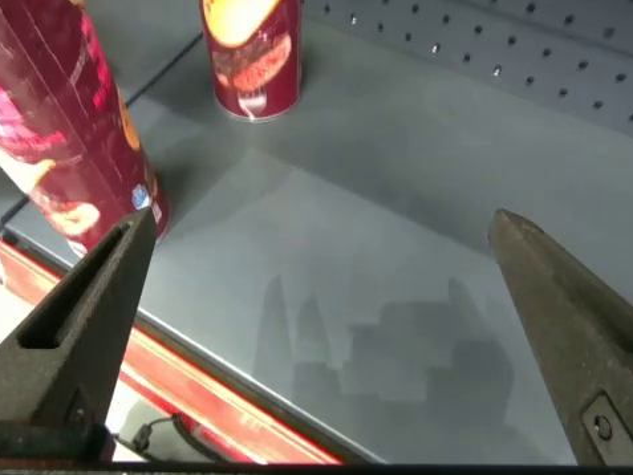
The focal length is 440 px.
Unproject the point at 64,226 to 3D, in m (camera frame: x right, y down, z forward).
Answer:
(-0.127, -0.006, 0.212)

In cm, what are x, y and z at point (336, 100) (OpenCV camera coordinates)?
(1.5, -10.5, 33.6)

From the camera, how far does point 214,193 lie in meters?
0.286

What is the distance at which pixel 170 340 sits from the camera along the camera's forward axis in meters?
0.240

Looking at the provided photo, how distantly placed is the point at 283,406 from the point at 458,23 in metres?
0.299

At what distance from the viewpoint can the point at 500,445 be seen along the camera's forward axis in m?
0.224

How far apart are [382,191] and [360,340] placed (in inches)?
4.09

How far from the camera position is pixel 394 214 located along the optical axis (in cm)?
28.8

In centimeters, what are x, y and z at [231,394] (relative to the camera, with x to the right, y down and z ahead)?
(-4.5, 8.2, 22.5)

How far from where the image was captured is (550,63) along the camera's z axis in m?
0.329

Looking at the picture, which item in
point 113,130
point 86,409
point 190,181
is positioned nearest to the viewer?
point 86,409

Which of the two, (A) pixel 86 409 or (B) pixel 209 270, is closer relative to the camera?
(A) pixel 86 409

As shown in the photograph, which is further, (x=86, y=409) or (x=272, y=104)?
(x=272, y=104)

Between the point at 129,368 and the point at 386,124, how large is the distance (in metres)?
0.242

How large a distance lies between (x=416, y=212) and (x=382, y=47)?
165 millimetres

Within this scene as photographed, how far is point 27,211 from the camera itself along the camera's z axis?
10.71 inches

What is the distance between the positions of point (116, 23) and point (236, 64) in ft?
0.577

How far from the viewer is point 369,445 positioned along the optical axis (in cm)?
21.8

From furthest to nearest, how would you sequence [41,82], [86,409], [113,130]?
[113,130] → [41,82] → [86,409]

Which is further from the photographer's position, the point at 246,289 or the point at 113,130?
the point at 246,289

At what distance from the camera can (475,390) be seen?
0.236 meters

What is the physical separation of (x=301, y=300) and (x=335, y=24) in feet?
0.825

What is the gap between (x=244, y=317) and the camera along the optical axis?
0.245 meters
